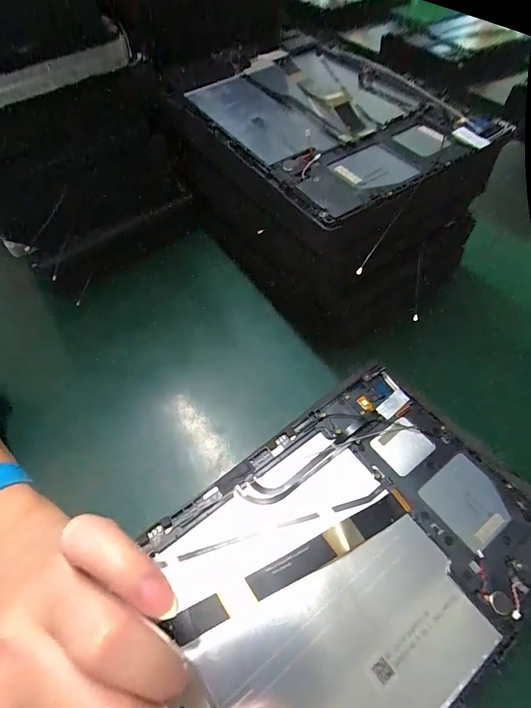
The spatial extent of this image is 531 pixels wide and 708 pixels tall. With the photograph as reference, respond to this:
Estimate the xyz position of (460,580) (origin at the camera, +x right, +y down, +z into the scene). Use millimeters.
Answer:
(99, 115, 193)

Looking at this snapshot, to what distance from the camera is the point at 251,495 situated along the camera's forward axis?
0.219m

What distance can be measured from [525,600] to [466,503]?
48 mm

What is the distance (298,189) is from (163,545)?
213mm

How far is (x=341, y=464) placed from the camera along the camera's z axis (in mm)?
229

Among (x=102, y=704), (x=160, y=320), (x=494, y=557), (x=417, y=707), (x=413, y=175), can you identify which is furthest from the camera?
(x=160, y=320)

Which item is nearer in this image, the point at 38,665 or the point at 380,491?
the point at 38,665

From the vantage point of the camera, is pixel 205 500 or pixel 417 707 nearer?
pixel 417 707

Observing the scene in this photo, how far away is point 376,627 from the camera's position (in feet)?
0.603

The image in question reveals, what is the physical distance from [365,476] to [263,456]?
6.1cm

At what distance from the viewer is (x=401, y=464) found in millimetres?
228

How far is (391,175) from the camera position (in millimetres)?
226

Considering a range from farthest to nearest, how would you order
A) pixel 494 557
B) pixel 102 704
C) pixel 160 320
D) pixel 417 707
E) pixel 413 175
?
1. pixel 160 320
2. pixel 413 175
3. pixel 494 557
4. pixel 417 707
5. pixel 102 704

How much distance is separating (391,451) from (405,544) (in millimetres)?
52

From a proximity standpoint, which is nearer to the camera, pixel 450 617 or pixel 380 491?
pixel 450 617

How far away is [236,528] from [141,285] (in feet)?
2.447

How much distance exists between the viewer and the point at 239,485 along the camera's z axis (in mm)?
223

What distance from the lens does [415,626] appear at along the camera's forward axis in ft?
0.601

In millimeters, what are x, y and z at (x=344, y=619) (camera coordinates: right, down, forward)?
(39, 130, 186)

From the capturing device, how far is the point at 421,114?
25.8cm

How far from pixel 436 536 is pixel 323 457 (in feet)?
0.237

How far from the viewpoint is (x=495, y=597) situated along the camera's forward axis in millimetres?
188

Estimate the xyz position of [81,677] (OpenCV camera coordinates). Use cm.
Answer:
(-5.3, 9.4, 11.0)
